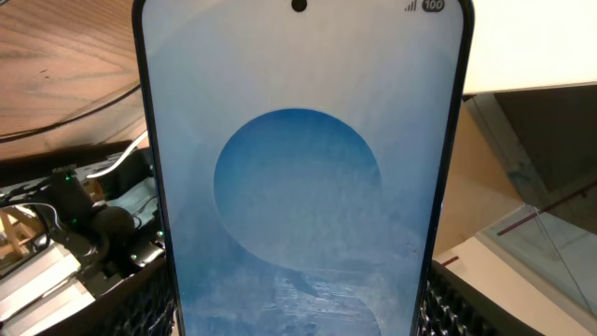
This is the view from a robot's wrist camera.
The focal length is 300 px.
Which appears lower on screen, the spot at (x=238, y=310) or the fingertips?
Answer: The spot at (x=238, y=310).
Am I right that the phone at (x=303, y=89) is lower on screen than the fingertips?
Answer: No.
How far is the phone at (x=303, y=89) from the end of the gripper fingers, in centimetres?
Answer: About 5.8cm.
